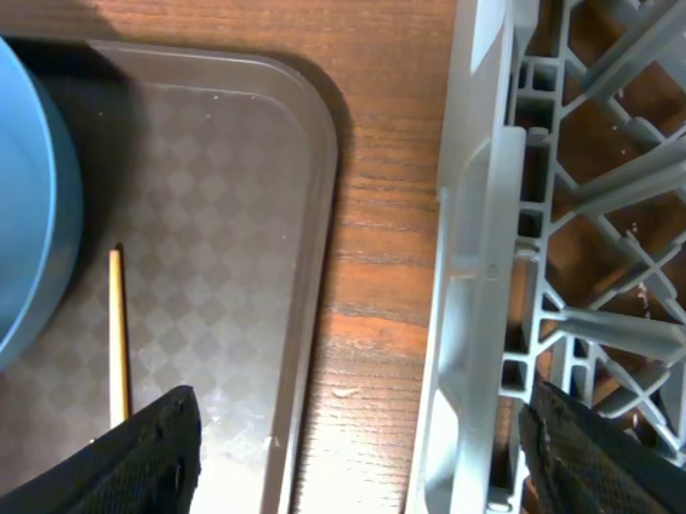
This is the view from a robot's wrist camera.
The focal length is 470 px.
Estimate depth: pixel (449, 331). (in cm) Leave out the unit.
15.2

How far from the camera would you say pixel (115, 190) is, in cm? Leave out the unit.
23.9

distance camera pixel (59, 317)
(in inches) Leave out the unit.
9.4

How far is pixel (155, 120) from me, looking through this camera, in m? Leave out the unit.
0.239

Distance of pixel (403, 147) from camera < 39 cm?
yes

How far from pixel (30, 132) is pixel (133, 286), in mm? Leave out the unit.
95

